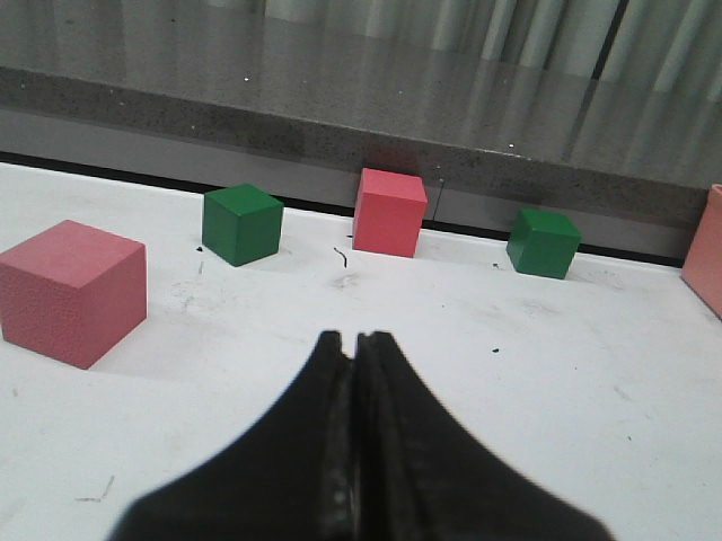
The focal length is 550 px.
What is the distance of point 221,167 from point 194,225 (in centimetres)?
8.2

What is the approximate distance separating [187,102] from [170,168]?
0.075 meters

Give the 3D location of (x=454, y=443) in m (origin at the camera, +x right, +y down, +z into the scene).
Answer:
(0.013, 0.027, 0.076)

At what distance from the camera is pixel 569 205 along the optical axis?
0.572m

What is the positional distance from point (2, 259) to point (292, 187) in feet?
0.972

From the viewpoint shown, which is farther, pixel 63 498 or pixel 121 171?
pixel 121 171

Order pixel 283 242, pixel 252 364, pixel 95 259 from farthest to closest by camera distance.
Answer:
pixel 283 242 > pixel 252 364 > pixel 95 259

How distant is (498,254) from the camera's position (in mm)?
565

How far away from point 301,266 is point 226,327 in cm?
10.5

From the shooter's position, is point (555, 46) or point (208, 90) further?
point (555, 46)

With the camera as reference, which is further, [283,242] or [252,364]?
[283,242]

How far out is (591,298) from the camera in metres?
0.519

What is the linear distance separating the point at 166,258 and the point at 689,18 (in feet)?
3.630

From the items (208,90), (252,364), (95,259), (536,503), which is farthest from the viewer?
(208,90)

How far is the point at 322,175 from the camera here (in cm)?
56.1

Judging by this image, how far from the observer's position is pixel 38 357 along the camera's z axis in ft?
1.094

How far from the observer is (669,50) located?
111.0cm

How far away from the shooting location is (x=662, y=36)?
3.654ft

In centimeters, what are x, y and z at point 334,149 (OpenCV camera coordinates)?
(-2.7, -9.5, 54.5)

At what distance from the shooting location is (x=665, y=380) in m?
0.427

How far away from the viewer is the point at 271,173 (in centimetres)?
56.2

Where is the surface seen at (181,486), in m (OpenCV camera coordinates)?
(-0.020, 0.027, 0.063)

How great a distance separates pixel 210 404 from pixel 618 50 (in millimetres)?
1101
